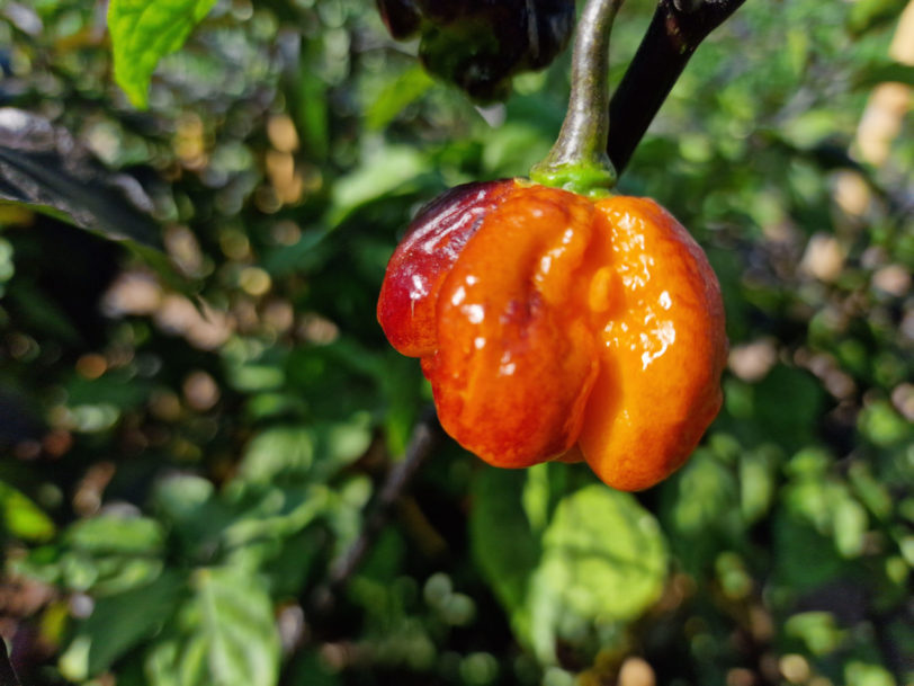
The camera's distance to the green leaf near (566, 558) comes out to 21.5 centimetres.
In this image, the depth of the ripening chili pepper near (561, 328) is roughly 12.6 centimetres.
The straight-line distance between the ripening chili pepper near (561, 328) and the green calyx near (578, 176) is 1.9 centimetres.
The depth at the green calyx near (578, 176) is 13.0 centimetres.
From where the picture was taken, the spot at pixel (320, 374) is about 23.7 centimetres away.
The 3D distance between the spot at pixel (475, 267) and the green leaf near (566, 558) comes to 10.6 centimetres.
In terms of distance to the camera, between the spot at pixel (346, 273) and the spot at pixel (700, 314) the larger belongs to the spot at pixel (346, 273).
